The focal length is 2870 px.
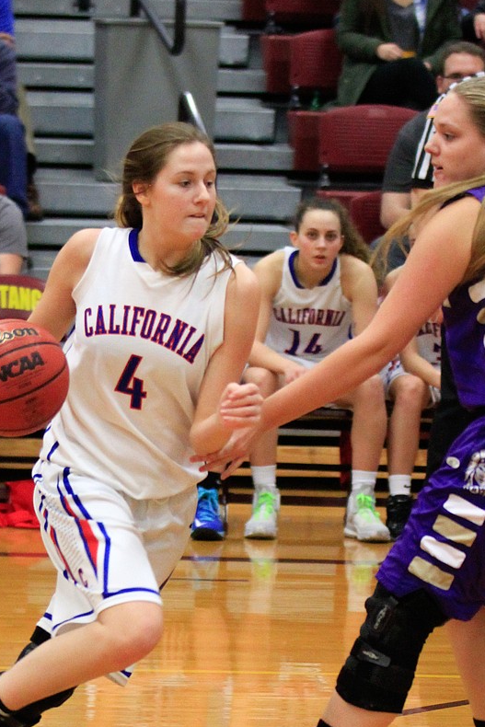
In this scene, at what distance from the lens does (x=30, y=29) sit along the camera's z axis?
60.4 feet

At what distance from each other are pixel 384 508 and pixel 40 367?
755 cm

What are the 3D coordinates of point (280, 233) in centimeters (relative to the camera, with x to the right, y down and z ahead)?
(22, -75, 1654)

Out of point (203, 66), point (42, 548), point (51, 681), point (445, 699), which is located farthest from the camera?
point (203, 66)

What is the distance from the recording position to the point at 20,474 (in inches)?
527

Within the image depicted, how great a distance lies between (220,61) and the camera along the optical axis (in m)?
18.7

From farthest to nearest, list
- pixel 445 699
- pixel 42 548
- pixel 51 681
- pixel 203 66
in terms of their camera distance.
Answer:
pixel 203 66
pixel 42 548
pixel 445 699
pixel 51 681

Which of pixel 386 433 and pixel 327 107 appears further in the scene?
pixel 327 107

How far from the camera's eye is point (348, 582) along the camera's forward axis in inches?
425

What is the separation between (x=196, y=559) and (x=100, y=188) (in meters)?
5.50

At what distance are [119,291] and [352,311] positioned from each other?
6.55 m

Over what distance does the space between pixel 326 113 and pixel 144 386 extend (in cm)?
986

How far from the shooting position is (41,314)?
21.4 feet

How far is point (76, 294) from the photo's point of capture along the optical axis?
6389 millimetres

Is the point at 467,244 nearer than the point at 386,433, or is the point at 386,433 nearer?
the point at 467,244

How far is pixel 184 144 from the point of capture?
623 centimetres

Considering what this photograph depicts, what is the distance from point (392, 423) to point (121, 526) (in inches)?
269

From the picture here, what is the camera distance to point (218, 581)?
10.8 meters

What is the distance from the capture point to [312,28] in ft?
60.6

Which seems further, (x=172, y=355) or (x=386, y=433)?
(x=386, y=433)

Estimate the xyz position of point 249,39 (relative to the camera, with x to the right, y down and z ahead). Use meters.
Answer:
(0.05, -2.12, 18.72)

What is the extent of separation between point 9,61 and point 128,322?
9.13m

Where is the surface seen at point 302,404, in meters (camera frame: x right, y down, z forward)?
(0.12, 0.08, 5.84)
